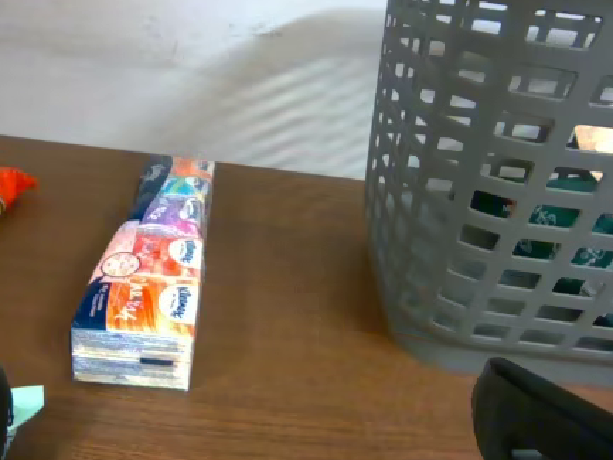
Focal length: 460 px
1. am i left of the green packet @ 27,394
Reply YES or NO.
NO
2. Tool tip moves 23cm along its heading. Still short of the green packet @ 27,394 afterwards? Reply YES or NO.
NO
